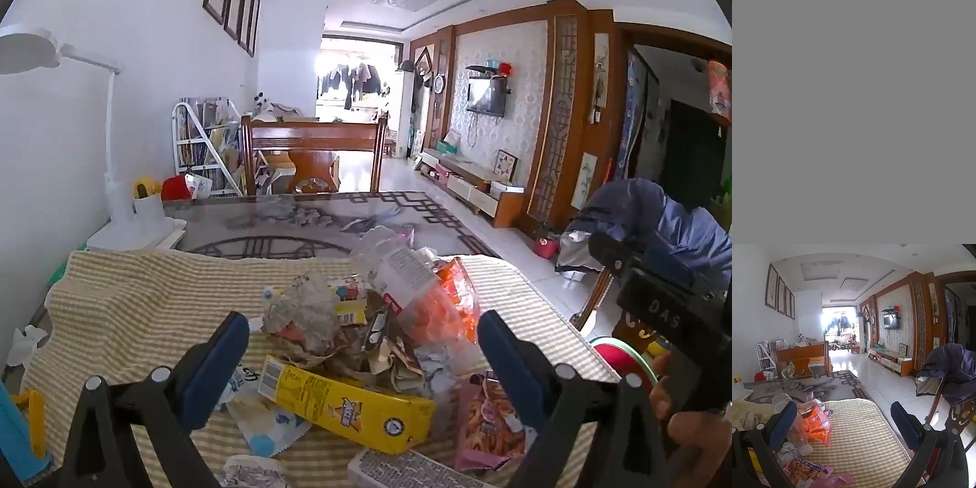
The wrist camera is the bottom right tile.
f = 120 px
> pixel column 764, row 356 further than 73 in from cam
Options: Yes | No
No
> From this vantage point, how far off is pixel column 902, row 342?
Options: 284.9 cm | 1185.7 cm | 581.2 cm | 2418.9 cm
284.9 cm
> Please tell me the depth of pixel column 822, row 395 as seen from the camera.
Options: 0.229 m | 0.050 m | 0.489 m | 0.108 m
0.489 m
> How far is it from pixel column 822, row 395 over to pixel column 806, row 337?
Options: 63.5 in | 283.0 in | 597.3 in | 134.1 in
134.1 in
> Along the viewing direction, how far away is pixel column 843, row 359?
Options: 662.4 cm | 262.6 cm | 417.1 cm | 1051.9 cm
417.1 cm
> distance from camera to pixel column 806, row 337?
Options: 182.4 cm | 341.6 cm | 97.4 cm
341.6 cm
